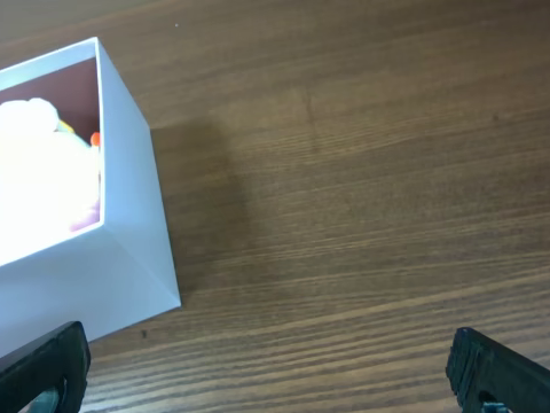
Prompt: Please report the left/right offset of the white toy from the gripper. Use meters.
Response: 0.14 meters left.

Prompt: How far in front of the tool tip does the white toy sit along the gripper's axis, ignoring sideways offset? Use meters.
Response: 0.15 meters or so.

